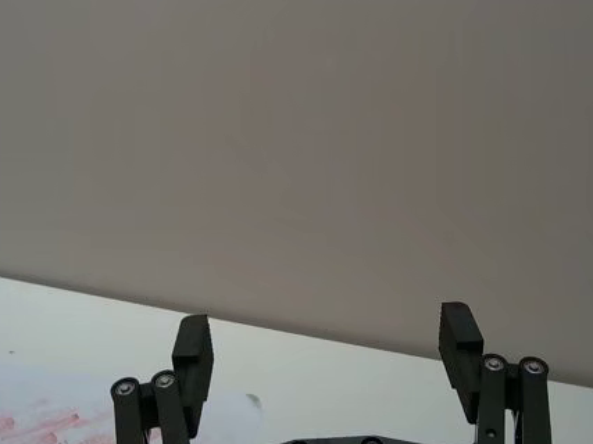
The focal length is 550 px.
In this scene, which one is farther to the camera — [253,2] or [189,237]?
[189,237]

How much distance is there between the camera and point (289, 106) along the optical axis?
1.216ft

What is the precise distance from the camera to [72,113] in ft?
1.369

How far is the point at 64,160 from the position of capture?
17.25 inches

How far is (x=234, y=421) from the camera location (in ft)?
1.209

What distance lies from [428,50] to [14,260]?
15.72 inches

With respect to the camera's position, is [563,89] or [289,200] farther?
[289,200]

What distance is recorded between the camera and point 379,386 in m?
0.394

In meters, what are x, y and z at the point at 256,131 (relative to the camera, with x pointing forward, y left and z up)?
(0.385, 0.028, 0.065)

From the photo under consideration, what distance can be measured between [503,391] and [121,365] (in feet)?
1.078

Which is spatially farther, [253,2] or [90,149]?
[90,149]

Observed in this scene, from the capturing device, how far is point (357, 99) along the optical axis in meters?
0.356

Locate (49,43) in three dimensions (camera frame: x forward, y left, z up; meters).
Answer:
(0.396, 0.181, 0.131)

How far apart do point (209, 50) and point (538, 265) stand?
0.274 metres

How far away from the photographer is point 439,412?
377 millimetres

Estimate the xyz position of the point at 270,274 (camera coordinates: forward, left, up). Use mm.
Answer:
(438, 21, -41)

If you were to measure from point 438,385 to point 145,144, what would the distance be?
0.914 feet

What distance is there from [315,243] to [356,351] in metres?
0.088

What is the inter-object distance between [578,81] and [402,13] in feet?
0.376

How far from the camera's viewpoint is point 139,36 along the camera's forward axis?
1.230 ft

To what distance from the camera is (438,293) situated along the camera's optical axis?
1.345 ft
